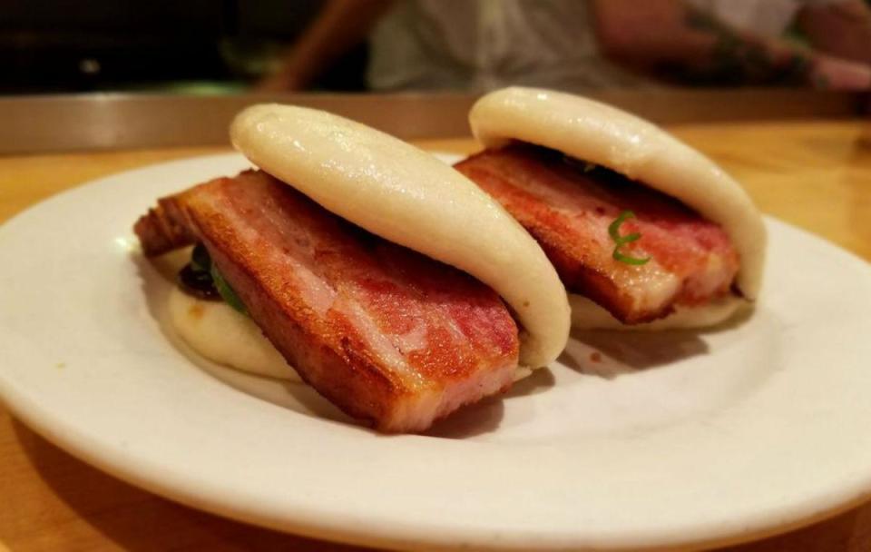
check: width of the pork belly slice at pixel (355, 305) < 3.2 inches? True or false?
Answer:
True
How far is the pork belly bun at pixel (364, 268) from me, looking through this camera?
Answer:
Approx. 11.4 inches
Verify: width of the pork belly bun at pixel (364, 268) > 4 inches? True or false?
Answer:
False
